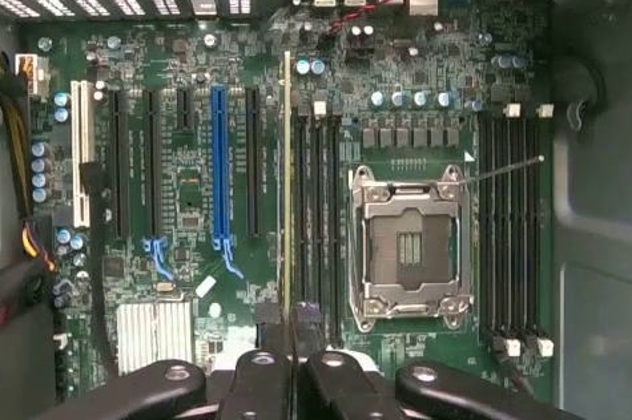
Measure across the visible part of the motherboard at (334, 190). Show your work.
Actual size ≈ 31.8 cm
Endpoints: (33, 193), (550, 188)
Size in pixels = √((550 − 33)² + (193 − 188)²) = 517 px
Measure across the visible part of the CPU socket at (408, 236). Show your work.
Actual size ≈ 8.3 cm
Endpoints: (408, 183), (410, 317)
Size in pixels = √((410 − 408)² + (317 − 183)²) = 134 px
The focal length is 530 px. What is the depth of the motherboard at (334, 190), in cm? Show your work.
Depth = focal length × actual size / size in pixels = 530 × 31.8 / 517 = 32.6 cm
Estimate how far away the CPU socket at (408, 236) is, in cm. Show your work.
Depth = focal length × actual size / size in pixels = 530 × 8.3 / 134 = 32.8 cm
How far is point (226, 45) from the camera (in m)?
0.32
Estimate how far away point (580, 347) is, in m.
0.30
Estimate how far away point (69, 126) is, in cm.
31.3
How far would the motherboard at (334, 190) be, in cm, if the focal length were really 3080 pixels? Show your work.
Depth = focal length × actual size / size in pixels = 3080 × 31.8 / 517 = 189.4 cm
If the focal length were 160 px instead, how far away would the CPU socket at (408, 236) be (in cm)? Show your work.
Depth = focal length × actual size / size in pixels = 160 × 8.3 / 134 = 9.9 cm
